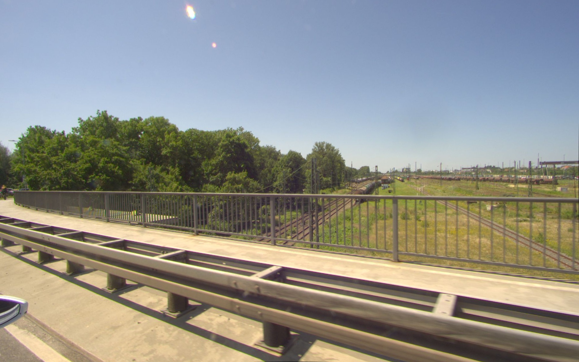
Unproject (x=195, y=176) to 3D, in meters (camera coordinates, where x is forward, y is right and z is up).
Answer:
(77.19, -24.51, 2.50)

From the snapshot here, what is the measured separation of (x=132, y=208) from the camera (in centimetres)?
898

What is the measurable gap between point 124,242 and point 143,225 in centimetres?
236

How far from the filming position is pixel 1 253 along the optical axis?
6.12 m

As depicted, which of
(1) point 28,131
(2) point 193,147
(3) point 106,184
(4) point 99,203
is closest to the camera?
(4) point 99,203

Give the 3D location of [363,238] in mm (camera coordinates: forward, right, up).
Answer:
(40670, 10057, -6816)

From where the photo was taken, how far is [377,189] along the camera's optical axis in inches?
2539

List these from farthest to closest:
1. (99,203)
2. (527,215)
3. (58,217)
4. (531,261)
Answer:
1. (527,215)
2. (531,261)
3. (58,217)
4. (99,203)

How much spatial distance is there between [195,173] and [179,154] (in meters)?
8.50

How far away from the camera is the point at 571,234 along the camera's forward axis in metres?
45.0

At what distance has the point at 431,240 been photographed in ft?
141

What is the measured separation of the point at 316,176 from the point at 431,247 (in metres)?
22.5

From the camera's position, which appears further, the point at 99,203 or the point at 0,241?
the point at 99,203

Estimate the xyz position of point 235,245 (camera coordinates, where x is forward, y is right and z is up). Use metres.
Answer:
(44.02, -8.06, -8.35)

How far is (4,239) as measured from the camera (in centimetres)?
683

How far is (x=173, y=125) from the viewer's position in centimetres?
6979

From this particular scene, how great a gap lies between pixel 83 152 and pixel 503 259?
59.7 metres

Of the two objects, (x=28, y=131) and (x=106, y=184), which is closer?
(x=106, y=184)

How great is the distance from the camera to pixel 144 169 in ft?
175

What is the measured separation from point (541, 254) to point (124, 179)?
64835 millimetres

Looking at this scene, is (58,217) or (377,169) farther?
(377,169)

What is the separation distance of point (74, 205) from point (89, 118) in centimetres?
6433

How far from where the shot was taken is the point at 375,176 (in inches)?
2543
